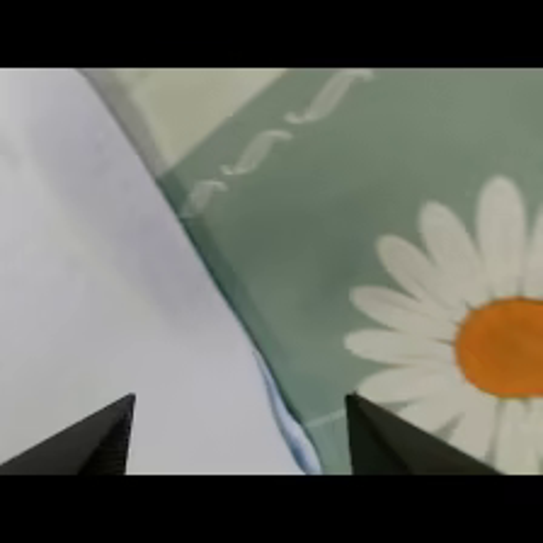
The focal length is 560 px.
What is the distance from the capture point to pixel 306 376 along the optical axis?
0.824ft

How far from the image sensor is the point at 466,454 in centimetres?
14.4

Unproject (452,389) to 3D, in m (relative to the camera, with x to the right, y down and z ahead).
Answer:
(0.084, 0.034, 0.216)

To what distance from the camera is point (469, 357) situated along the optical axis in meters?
0.21

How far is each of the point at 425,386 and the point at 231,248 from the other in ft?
0.33

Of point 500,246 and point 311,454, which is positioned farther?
point 311,454

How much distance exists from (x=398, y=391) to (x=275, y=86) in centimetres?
13.3

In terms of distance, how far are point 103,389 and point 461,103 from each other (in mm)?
245

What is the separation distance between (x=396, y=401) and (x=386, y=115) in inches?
4.46

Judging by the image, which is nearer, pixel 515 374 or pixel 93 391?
pixel 515 374

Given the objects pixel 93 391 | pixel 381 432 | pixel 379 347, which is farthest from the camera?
pixel 93 391

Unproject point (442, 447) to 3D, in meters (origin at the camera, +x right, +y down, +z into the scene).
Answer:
(0.055, 0.039, 0.148)

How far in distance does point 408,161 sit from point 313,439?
133mm

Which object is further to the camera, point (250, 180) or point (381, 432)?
point (250, 180)

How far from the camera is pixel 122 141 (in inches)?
10.61

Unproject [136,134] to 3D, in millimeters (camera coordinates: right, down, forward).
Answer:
(-47, -79, 263)

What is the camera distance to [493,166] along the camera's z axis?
0.608ft

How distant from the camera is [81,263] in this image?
0.31 meters

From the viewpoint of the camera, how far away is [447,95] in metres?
0.19

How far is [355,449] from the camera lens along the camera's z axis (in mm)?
186

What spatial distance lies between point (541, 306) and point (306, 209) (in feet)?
0.30

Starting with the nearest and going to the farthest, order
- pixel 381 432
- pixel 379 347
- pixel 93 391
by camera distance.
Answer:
pixel 381 432, pixel 379 347, pixel 93 391

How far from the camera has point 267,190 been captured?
0.23m
